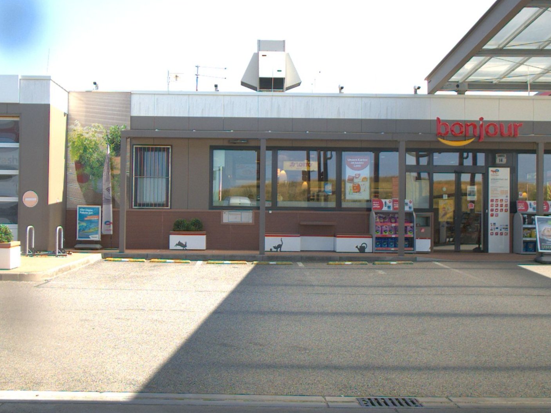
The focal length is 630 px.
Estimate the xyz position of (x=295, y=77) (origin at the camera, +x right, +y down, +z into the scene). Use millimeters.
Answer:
(667, -4060, 20937)

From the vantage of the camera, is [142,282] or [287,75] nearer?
[142,282]

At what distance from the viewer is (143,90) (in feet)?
59.7

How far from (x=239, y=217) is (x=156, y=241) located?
8.13ft

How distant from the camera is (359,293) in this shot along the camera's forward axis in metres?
11.0

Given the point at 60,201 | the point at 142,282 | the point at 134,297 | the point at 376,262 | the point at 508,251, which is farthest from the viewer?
the point at 508,251

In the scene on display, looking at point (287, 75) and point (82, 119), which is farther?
point (287, 75)

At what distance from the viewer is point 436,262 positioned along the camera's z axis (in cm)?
1598

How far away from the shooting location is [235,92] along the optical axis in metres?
18.2

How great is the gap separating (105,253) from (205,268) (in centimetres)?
333

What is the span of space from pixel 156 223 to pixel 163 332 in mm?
10774

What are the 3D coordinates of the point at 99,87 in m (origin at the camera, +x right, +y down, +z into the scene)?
(-5.12, -3.31, 18.19)

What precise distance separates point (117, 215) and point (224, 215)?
3053 mm

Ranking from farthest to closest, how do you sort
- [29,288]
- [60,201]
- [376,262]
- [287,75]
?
[287,75] → [60,201] → [376,262] → [29,288]

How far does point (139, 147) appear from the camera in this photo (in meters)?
18.0

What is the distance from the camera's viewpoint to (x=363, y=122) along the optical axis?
60.6ft

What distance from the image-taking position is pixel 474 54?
15427 millimetres

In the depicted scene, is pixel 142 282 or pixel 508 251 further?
pixel 508 251

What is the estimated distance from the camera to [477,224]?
20334 mm

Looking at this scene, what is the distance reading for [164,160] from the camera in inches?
819

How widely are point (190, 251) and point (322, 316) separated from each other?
871 centimetres

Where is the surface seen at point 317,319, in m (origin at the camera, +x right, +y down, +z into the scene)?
(0.55, 1.45, 8.58)

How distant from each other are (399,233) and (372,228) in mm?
1237
